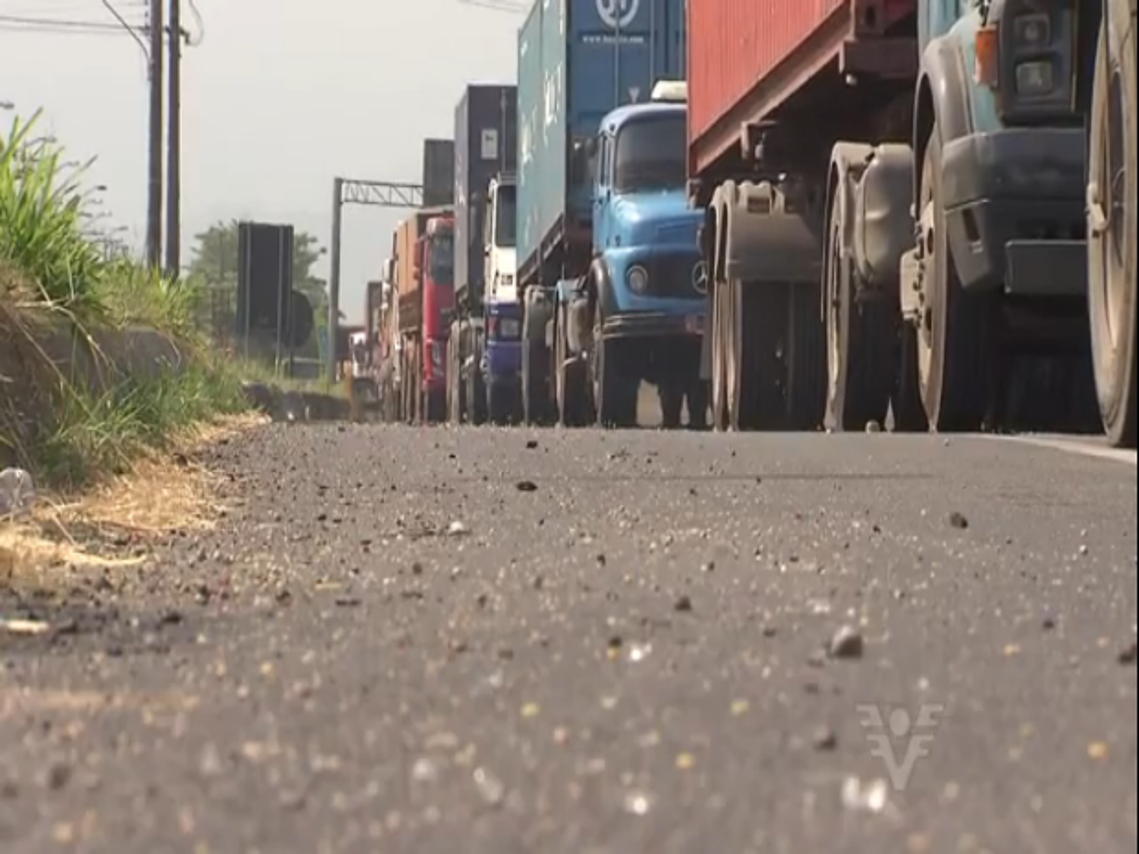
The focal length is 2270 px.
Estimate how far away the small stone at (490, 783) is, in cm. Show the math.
Edge pixels: (475, 768), (501, 802)
Actual size ~ 5.1 cm
Apparent size = sqrt((501 - 475)**2 + (802 - 768)**2) = 43 px
Distance from the camera = focal length * actual size / apparent size = 2270 * 5.1 / 43 = 269.2 cm
